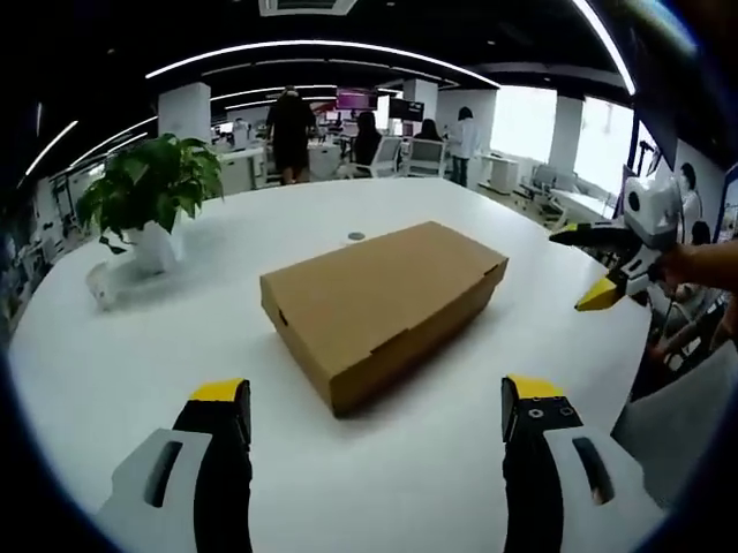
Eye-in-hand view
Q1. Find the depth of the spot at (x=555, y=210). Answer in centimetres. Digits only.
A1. 338

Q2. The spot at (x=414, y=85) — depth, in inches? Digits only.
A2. 189

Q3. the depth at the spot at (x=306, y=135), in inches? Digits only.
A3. 94

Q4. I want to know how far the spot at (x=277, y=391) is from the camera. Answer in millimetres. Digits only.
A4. 234

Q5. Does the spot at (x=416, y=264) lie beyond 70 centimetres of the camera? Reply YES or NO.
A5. NO

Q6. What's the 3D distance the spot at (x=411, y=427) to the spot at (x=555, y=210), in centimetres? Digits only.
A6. 463

